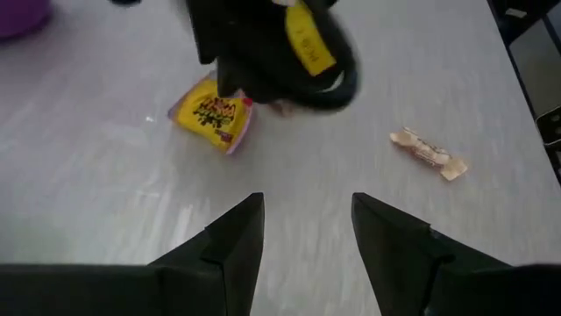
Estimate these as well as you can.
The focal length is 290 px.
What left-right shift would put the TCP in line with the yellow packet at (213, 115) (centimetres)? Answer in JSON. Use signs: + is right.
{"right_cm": -7.7}
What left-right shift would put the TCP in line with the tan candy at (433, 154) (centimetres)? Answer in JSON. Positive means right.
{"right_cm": 14.7}
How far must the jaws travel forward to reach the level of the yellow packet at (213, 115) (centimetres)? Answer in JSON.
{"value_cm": 17.2}
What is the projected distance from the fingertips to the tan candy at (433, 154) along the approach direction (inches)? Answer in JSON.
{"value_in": 7.3}
